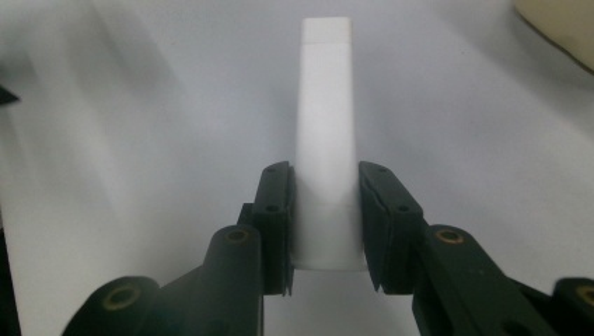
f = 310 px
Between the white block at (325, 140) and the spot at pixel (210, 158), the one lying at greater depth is the spot at pixel (210, 158).
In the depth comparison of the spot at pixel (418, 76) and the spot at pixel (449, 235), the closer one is the spot at pixel (449, 235).
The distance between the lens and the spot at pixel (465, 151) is 14.6 cm.
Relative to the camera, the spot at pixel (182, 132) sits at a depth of 17.7 cm.
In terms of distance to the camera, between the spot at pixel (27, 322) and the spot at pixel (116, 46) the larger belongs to the spot at pixel (116, 46).
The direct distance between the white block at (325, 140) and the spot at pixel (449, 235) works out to 3.7 cm.
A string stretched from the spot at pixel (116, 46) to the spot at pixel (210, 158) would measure 11.6 cm.
